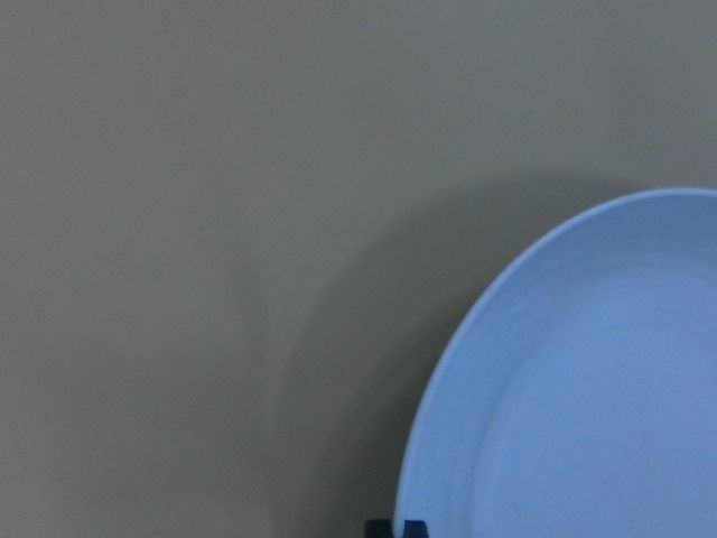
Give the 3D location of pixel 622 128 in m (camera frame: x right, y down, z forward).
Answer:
(0.105, -0.058, 0.208)

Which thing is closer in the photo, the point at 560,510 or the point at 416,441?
the point at 416,441

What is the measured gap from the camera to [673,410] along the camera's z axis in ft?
0.641

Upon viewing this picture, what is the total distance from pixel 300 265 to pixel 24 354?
0.307 feet

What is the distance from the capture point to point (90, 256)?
172 millimetres

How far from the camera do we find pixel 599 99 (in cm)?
20.7

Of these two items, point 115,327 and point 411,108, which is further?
point 411,108

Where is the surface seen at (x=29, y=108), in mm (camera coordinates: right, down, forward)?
(-109, -54, 172)

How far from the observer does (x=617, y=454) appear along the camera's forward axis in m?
0.190

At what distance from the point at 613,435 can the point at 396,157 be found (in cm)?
12.9

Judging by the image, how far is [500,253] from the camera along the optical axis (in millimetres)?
196

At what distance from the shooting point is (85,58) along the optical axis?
0.578 feet

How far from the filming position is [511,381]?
0.601 ft

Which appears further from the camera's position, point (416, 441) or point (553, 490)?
point (553, 490)

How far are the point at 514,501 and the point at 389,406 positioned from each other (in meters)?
0.054

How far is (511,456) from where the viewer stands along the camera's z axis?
182 mm

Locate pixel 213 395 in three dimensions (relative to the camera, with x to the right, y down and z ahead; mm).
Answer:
(-49, 41, 176)

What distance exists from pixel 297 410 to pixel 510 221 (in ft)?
0.344

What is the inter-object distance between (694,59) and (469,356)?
0.162 m

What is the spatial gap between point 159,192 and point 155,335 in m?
0.049

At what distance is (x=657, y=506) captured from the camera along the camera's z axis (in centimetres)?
19.0
